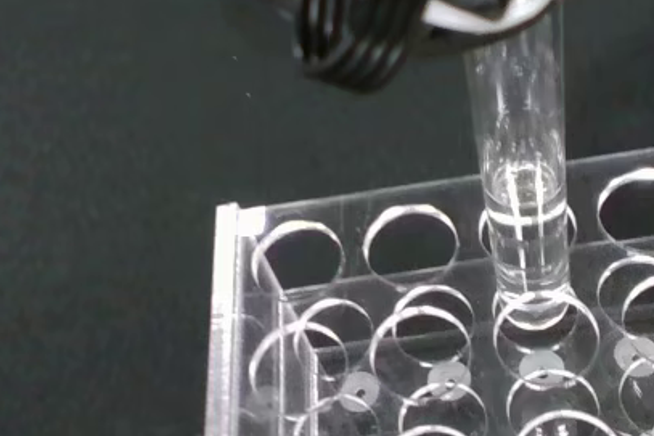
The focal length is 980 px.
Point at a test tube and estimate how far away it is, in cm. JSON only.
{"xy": [513, 74], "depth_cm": 15.8}
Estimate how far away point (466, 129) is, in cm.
30.5
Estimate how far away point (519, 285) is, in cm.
20.5
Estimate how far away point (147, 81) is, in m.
0.34
